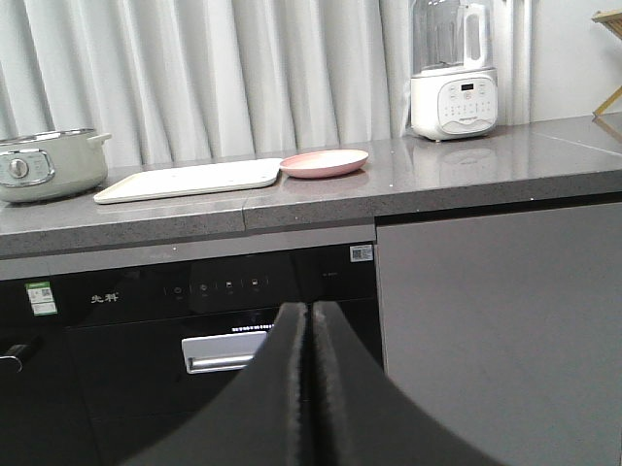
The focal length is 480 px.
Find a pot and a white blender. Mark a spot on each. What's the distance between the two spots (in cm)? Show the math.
Pot: pixel (52, 164), depth ≈ 103.1 cm
White blender: pixel (454, 75), depth ≈ 118.8 cm
Gap across the image ≈ 93.1 cm
Depth gap = 118.8 − 103.1 = 15.7 cm
Total distance = √(gap across the image² + depth gap²) = √(93.1² + 15.7²) = 94.4 cm
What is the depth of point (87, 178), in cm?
109.2
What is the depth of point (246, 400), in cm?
7.4
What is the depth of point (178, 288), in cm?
89.3
